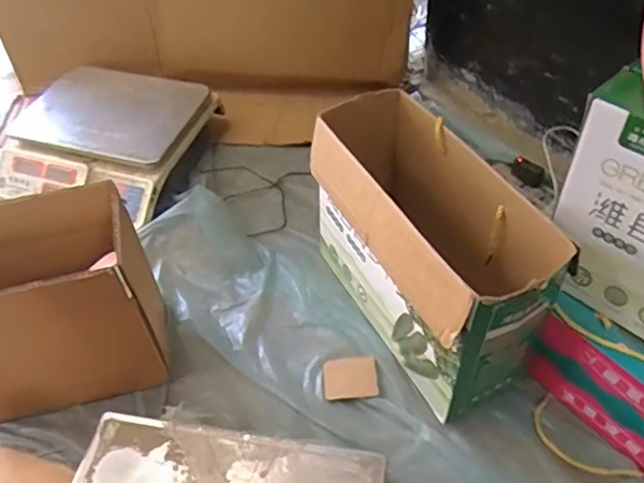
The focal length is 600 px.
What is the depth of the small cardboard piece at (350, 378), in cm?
82.6
